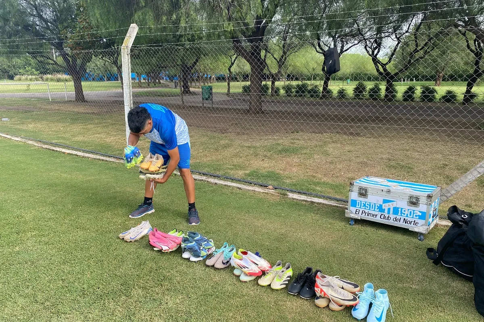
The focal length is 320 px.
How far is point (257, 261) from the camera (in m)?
2.72
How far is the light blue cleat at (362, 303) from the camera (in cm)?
226.4
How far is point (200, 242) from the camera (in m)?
3.03
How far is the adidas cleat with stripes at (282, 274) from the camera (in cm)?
259.6
